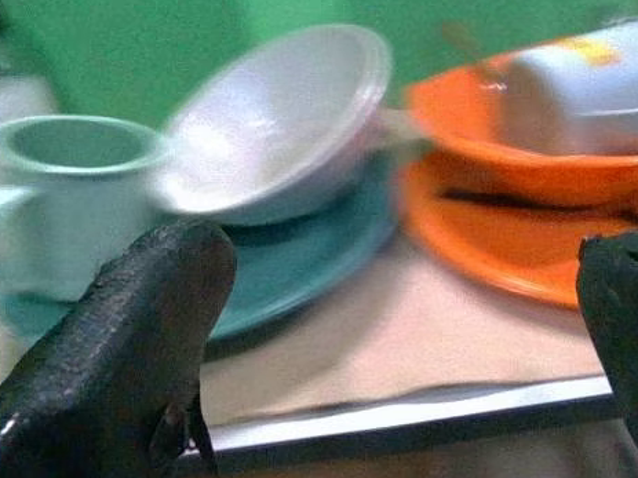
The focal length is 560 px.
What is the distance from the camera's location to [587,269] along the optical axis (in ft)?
0.304

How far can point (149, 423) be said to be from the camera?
0.072m

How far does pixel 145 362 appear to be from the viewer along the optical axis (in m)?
0.070

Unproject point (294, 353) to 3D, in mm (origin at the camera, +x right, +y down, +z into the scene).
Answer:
(-11, 50, 254)

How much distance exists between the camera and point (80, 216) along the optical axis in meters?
0.268

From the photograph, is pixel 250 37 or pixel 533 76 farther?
pixel 250 37

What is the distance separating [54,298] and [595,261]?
0.265 m

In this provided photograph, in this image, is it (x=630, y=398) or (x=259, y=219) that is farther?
(x=259, y=219)

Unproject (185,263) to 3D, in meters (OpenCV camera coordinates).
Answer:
(-0.019, 0.003, 0.081)

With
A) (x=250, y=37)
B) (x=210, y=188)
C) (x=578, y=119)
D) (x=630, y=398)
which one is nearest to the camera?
(x=630, y=398)

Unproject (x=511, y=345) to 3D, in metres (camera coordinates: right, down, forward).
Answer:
(0.080, 0.044, 0.231)

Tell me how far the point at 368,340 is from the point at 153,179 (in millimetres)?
137

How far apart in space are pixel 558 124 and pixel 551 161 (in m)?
0.027

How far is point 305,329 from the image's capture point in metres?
0.264

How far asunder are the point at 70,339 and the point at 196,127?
313mm

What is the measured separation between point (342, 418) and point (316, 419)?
1.1cm

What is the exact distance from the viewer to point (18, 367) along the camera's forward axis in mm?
64

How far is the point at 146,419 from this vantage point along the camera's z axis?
2.82 inches

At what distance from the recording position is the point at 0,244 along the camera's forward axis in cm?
25.4

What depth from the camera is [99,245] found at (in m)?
0.280

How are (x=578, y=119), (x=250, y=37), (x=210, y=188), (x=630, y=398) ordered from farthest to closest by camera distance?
(x=250, y=37)
(x=210, y=188)
(x=578, y=119)
(x=630, y=398)

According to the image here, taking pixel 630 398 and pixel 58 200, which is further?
pixel 58 200
